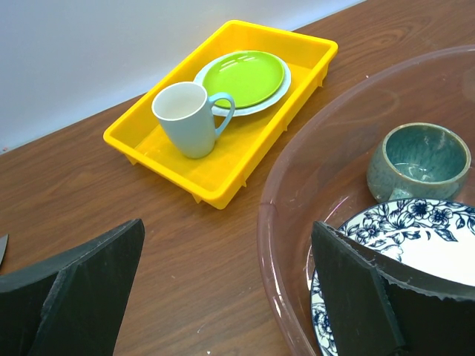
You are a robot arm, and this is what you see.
Which side of the dark teal mug is its near side to the gripper, right or left, as the camera sees it? left
With respect to the dark teal mug, does a rightward slide of the gripper in the camera image move it away from it or toward it? toward it
